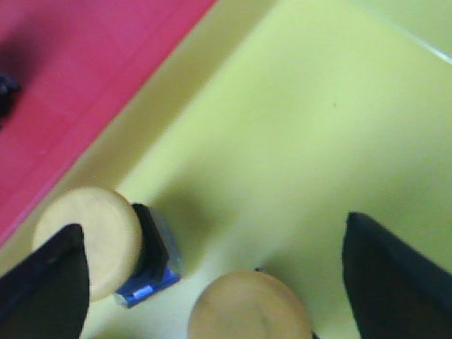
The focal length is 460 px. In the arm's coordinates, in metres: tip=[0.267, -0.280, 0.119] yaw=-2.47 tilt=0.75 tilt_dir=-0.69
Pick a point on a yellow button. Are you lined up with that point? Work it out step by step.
Yellow button: at (108, 219)
Spot straight below the gripper: (245, 267)
Error right in the picture ≈ -0.046 m
Error up in the picture ≈ 0.018 m
Picture right, in the arm's axes = (cos(yaw), sin(yaw)) = (cos(-2.47), sin(-2.47)) = (-0.783, -0.622)
Picture up, in the arm's axes = (-sin(yaw), cos(yaw)) = (0.622, -0.783)
Move = error right × picture right + error up × picture up = -0.046 × (-0.783, -0.622) + 0.018 × (0.622, -0.783) = (0.047, 0.015) m
New position = tip + move = (0.267, -0.280) + (0.047, 0.015) = (0.314, -0.265) m
Distance to move = √(0.047² + 0.015²) = 0.049 m
Lined up (within 0.02 m)? 0.049 ≥ 0.02, so no
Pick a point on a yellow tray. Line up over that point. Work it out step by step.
Yellow tray: at (340, 86)
Spot straight below the gripper: (245, 267)
Error right in the picture ≈ 0.044 m
Error up in the picture ≈ 0.092 m
Picture right, in the arm's axes = (cos(yaw), sin(yaw)) = (cos(-2.47), sin(-2.47)) = (-0.783, -0.622)
Picture up, in the arm's axes = (-sin(yaw), cos(yaw)) = (0.622, -0.783)
Move = error right × picture right + error up × picture up = 0.044 × (-0.783, -0.622) + 0.092 × (0.622, -0.783) = (0.023, -0.099) m
New position = tip + move = (0.267, -0.280) + (0.023, -0.099) = (0.290, -0.379) m
Distance to move = √(0.023² + (-0.099)²) = 0.102 m
Lined up already (within 0.02 m)? 0.102 ≥ 0.02, so no
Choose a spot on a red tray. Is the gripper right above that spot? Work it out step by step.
Red tray: at (75, 4)
Spot straight below the gripper: (245, 267)
Error right in the picture ≈ -0.105 m
Error up in the picture ≈ 0.163 m
Picture right, in the arm's axes = (cos(yaw), sin(yaw)) = (cos(-2.47), sin(-2.47)) = (-0.783, -0.622)
Picture up, in the arm's axes = (-sin(yaw), cos(yaw)) = (0.622, -0.783)
Move = error right × picture right + error up × picture up = -0.105 × (-0.783, -0.622) + 0.163 × (0.622, -0.783) = (0.184, -0.062) m
New position = tip + move = (0.267, -0.280) + (0.184, -0.062) = (0.451, -0.342) m
Distance to move = √(0.184² + (-0.062)²) = 0.194 m
Lined up (within 0.02 m)? 0.194 ≥ 0.02, so no
